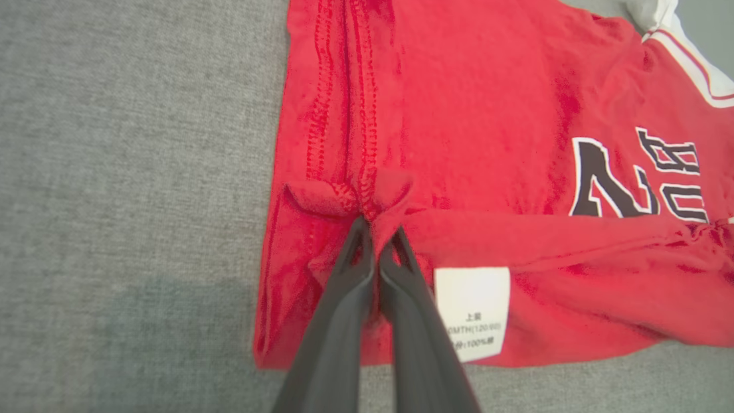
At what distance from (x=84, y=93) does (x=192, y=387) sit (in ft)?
0.311

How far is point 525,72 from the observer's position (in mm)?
173

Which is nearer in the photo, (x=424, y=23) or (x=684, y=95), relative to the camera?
(x=424, y=23)

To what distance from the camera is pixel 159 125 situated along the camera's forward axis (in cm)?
10.2

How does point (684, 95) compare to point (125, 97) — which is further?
point (684, 95)

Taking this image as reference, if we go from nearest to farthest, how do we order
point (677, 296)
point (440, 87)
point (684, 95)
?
point (440, 87), point (677, 296), point (684, 95)

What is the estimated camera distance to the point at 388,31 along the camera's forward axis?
13.5 cm

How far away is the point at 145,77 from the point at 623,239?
209mm

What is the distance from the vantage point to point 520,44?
17.7 centimetres

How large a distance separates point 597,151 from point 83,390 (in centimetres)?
23.7

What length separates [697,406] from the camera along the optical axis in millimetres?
178

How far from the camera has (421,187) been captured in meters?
0.131

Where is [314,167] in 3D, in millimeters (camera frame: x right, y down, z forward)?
(-19, -14, 116)

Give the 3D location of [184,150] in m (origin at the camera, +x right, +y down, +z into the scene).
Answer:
(-0.059, -0.018, 0.103)

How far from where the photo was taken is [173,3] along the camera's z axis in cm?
11.2

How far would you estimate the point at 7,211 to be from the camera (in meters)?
0.083

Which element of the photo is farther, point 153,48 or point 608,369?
point 608,369

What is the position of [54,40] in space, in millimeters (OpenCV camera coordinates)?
(-98, -52, 96)

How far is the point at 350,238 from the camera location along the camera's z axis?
95 mm

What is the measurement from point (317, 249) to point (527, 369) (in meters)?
0.104

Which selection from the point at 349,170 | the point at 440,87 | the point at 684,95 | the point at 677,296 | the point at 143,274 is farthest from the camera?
the point at 684,95

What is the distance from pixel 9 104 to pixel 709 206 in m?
0.370

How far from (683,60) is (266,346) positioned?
34.9 cm
